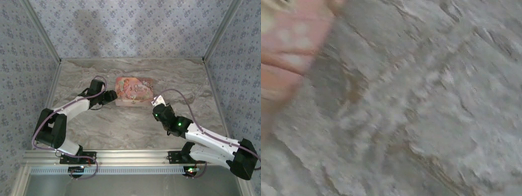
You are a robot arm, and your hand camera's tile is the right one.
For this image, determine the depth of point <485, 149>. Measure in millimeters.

about 328 millimeters

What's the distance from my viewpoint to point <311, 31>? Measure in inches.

about 7.7 inches

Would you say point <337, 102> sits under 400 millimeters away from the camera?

yes

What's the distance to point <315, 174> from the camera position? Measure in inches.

about 10.0 inches

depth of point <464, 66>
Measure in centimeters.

about 36.3 centimeters

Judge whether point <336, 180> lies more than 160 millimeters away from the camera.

yes

